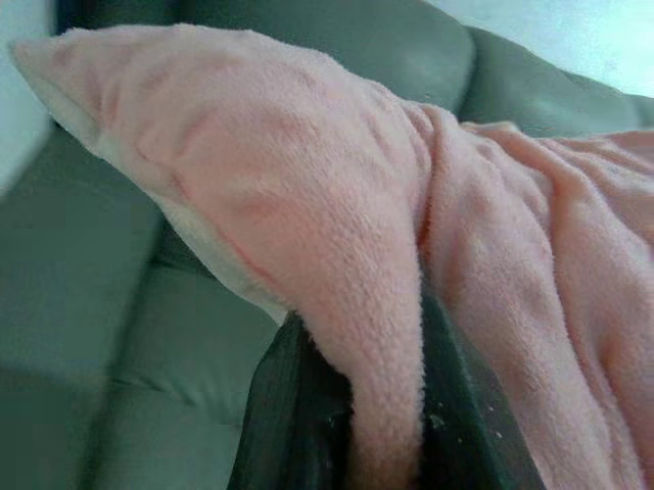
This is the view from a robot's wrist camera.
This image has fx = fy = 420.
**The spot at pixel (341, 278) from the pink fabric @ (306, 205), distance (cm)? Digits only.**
1.3

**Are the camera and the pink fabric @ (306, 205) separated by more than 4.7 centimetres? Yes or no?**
Yes.

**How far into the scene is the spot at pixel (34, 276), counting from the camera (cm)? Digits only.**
41.6

